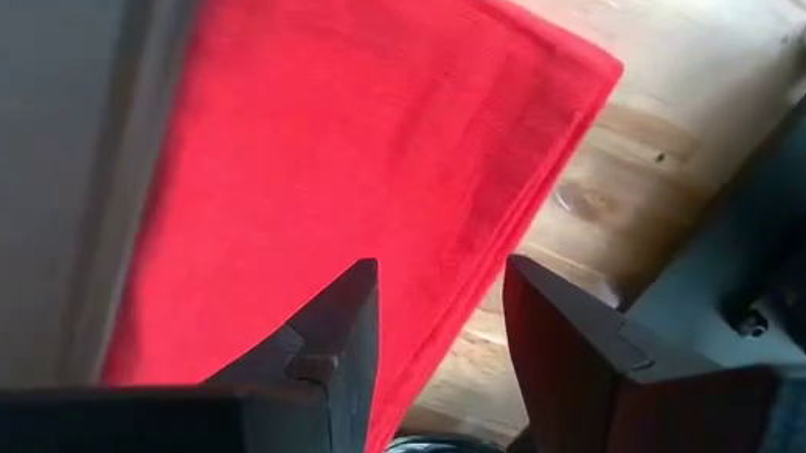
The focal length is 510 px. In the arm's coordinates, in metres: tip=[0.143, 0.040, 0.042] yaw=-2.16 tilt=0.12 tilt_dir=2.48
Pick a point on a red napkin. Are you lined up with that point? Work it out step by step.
Red napkin: at (387, 109)
Where the gripper would land: (425, 165)
Gap right in the image ≈ -0.011 m
Gap up in the image ≈ 0.019 m
Image right, in the arm's axes = (cos(yaw), sin(yaw)) = (cos(-2.16), sin(-2.16)) = (-0.556, -0.831)
Image up, in the arm's axes = (-sin(yaw), cos(yaw)) = (0.831, -0.556)
Move = gap right × image right + gap up × image up = -0.011 × (-0.556, -0.831) + 0.019 × (0.831, -0.556) = (0.022, -0.001) m
New position = tip + move = (0.143, 0.040) + (0.022, -0.001) = (0.165, 0.039) m
Length of the move = √(0.022² + (-0.001)²) = 0.022 m
Lined up (within 0.02 m)? 0.022 ≥ 0.02, so no
